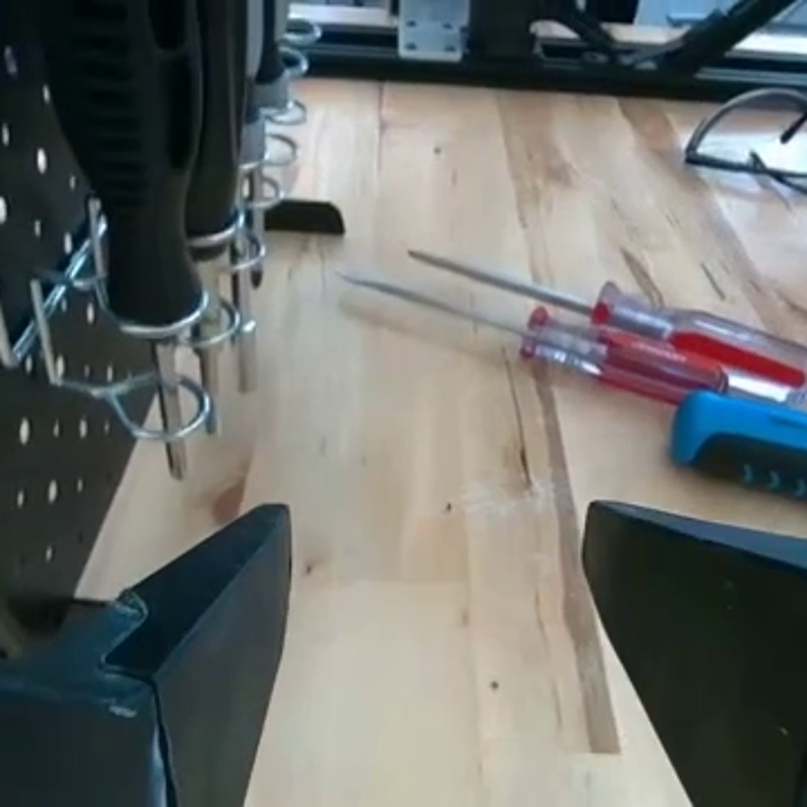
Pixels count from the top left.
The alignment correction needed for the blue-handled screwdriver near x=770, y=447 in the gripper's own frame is 14cm to the right and 5cm down.
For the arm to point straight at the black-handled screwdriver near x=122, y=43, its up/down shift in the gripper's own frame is 7cm up.
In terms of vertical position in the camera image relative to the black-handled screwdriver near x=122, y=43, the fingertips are further down.
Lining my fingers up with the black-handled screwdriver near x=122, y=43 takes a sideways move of 5cm to the left.
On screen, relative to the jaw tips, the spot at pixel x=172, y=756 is lower.
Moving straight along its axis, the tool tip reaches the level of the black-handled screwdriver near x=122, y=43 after 4cm.
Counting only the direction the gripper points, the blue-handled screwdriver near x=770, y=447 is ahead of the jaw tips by 16cm.
